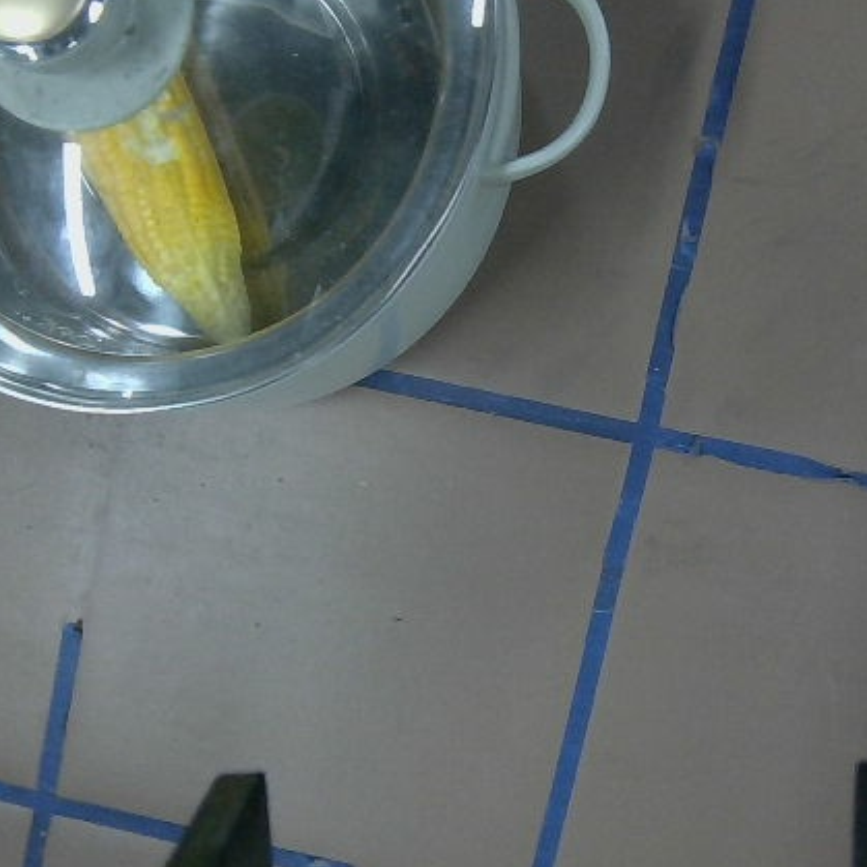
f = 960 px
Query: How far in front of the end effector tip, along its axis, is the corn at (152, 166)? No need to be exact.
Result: 20 cm.
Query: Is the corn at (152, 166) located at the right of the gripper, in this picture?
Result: No.
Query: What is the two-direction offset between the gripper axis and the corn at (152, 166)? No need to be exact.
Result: Left: 13 cm and up: 14 cm.
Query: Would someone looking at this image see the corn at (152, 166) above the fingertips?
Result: Yes.
